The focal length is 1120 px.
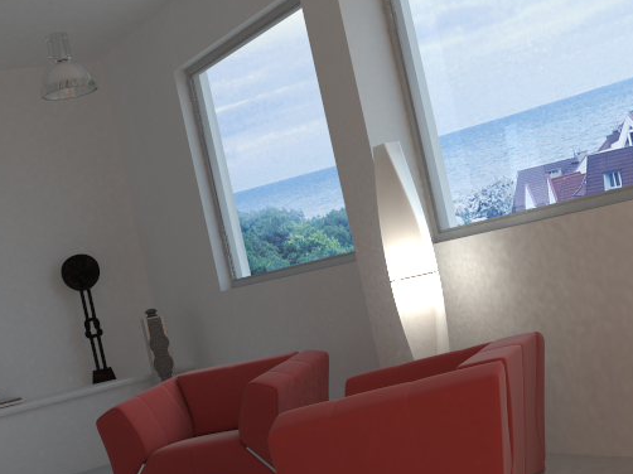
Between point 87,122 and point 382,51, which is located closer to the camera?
point 382,51

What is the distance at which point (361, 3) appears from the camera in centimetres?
653

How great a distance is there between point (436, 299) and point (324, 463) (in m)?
1.93

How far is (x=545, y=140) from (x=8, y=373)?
5618 mm

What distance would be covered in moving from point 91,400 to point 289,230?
2448mm

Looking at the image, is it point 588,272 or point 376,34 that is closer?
point 588,272

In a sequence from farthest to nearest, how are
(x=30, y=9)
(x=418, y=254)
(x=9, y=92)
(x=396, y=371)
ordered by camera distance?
1. (x=9, y=92)
2. (x=30, y=9)
3. (x=418, y=254)
4. (x=396, y=371)

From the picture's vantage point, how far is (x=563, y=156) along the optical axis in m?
5.58

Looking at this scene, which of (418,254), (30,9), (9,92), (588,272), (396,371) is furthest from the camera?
(9,92)

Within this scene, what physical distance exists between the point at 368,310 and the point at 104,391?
3379mm

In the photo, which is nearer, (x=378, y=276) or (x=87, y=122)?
(x=378, y=276)

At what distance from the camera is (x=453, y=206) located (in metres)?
6.40

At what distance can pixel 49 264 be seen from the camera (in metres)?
9.79

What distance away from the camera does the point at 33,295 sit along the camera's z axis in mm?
9680

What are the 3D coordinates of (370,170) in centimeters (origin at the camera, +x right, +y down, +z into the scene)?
(31, -38, 647)

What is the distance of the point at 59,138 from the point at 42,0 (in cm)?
215

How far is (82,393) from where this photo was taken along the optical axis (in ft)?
29.9

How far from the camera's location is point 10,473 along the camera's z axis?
8794 mm

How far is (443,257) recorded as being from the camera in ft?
20.8

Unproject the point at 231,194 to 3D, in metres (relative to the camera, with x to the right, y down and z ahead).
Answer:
(-0.67, -0.33, 8.76)

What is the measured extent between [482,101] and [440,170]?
0.57 m

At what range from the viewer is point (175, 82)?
8971 millimetres

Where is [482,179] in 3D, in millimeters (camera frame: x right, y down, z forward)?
(908, -313, 6140)
